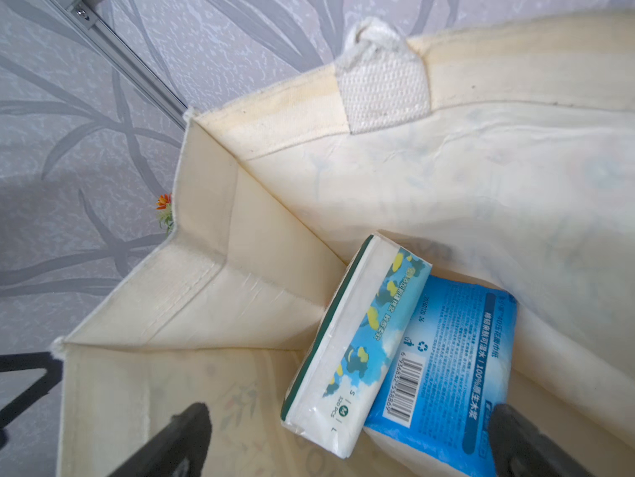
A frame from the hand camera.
Question: Give me the in-plane correction for aiming the gripper at the bag at (547, 151).
1) left by 0.080 m / down by 0.071 m
2) right by 0.080 m / up by 0.071 m
3) right by 0.080 m / down by 0.071 m
4) left by 0.080 m / up by 0.071 m
Answer: 2

Question: Under 0.059 m from my fingertips to the blue pack at (444, 386)?
1) No
2) Yes
Answer: 1

Question: If the gripper moves 0.02 m in the direction it points, is it still short of the bag at (547, 151), or not?
1) No
2) Yes
Answer: 2

